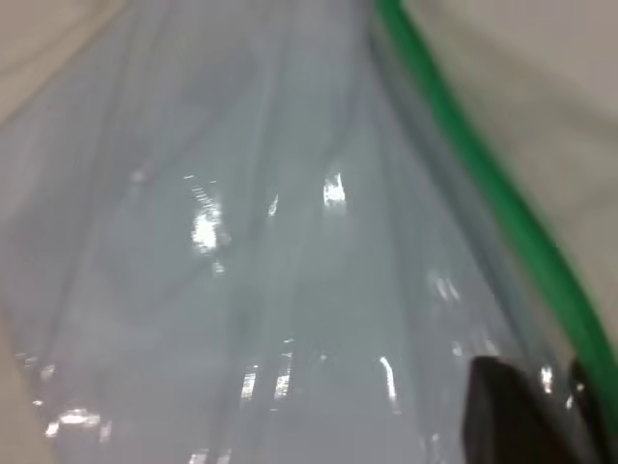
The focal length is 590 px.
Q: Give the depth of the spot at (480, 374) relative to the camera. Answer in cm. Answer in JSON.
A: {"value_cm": 11.4}
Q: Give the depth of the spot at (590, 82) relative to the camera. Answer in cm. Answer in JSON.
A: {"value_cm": 20.2}
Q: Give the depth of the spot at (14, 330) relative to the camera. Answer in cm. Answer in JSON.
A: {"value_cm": 28.1}
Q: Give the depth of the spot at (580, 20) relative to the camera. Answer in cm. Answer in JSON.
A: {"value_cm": 20.8}
